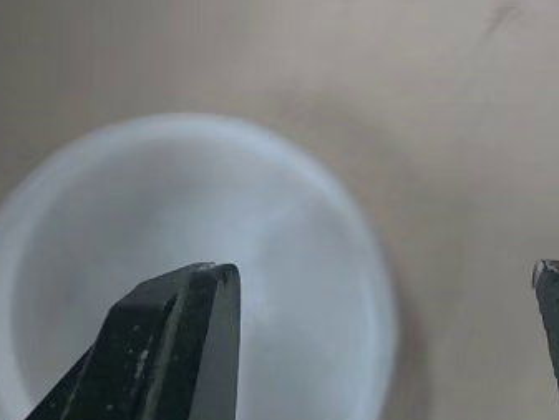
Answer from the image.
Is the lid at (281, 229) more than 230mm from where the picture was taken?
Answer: no
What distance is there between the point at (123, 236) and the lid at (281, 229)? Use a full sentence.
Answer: The real-world distance between the point at (123, 236) and the lid at (281, 229) is approximately 27mm.
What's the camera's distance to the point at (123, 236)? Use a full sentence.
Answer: The photo places the point at (123, 236) at a depth of 115mm.
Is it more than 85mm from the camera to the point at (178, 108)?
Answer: yes
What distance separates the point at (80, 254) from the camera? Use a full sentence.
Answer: The distance between the lens and the point at (80, 254) is 115mm.
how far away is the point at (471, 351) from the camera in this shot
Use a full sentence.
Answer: The point at (471, 351) has a depth from the camera of 108mm.
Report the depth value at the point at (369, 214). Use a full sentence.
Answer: Relative to the camera, the point at (369, 214) sits at a depth of 113mm.
